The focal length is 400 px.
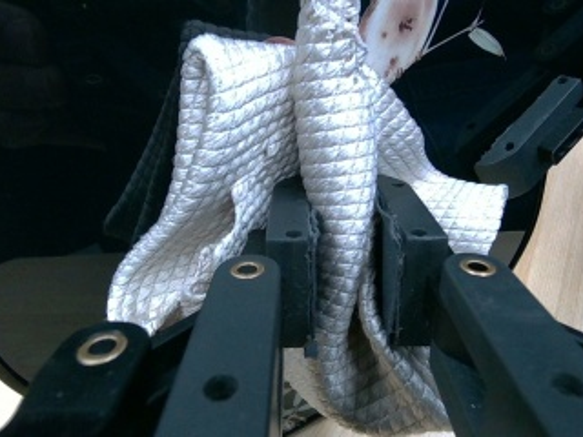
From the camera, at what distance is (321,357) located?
9.0cm

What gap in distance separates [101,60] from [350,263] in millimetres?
71

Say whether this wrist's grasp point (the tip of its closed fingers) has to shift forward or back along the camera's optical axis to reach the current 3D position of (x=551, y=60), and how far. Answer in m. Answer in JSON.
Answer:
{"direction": "forward", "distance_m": 0.021}

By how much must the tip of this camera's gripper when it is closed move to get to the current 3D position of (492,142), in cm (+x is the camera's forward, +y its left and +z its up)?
(2.5, -5.9, 2.1)

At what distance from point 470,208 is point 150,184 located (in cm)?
8.5

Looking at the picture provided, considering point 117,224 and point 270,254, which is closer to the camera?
point 270,254

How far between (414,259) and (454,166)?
7.1 cm

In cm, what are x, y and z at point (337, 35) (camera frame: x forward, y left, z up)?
(8.4, -1.0, 3.9)

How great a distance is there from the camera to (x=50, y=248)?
107 millimetres

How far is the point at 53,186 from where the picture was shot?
0.327 feet

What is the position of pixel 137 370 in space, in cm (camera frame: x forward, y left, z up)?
(5.9, 2.2, -2.2)

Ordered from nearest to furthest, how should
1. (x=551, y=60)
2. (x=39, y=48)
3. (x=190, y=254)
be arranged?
(x=39, y=48) < (x=190, y=254) < (x=551, y=60)

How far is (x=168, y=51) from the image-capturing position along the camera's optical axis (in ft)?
0.291

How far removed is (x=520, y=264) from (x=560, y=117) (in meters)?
0.137

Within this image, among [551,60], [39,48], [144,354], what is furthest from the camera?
[551,60]

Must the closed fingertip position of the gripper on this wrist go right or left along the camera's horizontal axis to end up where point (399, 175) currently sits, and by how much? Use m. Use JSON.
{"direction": "right", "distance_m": 0.021}

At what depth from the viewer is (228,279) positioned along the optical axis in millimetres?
71

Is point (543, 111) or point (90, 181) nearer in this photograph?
point (90, 181)

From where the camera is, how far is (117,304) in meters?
0.103

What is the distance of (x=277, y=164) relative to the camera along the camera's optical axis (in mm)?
103

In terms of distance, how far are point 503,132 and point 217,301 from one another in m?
0.116

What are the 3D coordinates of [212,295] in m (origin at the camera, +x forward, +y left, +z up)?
(0.067, 0.013, -0.013)

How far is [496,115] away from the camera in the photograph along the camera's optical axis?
13.1 cm

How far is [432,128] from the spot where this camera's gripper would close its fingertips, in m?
0.041

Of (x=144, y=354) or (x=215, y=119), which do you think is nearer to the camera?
(x=144, y=354)

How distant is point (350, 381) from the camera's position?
3.65 inches

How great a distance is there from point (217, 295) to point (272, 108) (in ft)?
0.160
